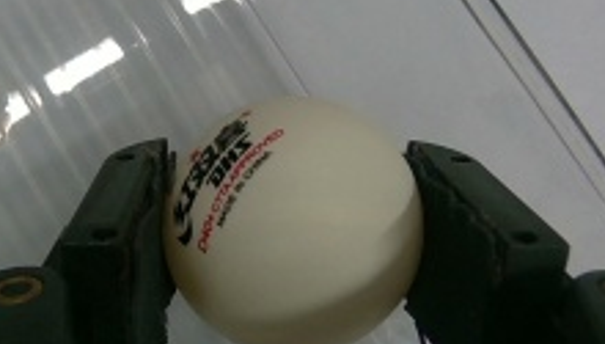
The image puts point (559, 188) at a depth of 7 inches.
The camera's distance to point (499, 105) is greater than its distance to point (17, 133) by 1 inch.
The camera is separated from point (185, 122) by 6 inches.
